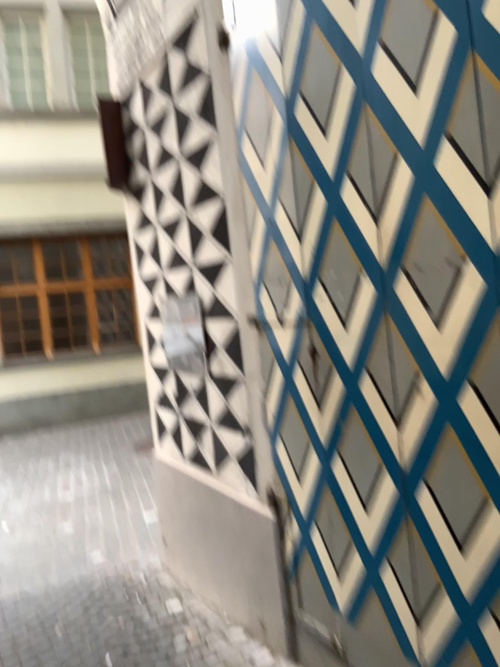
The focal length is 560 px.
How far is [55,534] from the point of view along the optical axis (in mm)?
4328

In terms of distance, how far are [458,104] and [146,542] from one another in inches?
140

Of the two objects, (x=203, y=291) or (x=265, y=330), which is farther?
(x=203, y=291)

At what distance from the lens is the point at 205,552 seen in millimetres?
3000

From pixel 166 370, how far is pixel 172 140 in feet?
3.99

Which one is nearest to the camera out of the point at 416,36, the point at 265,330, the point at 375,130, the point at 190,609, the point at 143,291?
the point at 416,36

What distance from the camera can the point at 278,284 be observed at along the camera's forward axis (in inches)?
83.1

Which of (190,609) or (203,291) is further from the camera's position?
(190,609)

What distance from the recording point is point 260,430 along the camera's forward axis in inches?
93.5

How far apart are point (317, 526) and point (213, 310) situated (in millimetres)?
1062

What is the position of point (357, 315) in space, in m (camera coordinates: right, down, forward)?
(0.33, -0.05, 1.75)

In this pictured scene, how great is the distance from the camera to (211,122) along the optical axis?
244cm

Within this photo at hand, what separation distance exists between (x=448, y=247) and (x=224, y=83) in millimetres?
1330

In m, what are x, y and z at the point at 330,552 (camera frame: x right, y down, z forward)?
(0.29, 0.79, 2.02)

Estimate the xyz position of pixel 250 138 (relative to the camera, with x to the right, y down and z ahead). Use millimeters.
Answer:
(-4, -742, 2160)

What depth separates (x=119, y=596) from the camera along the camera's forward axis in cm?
326

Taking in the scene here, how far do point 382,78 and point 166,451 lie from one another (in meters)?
2.39

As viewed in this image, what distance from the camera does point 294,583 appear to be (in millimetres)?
2264

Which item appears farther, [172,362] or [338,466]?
[172,362]

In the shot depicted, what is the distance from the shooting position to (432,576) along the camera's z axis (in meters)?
1.60

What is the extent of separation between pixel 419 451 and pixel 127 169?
258 centimetres

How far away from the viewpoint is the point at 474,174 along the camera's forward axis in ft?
4.31

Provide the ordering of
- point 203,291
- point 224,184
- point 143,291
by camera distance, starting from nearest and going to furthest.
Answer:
point 224,184, point 203,291, point 143,291
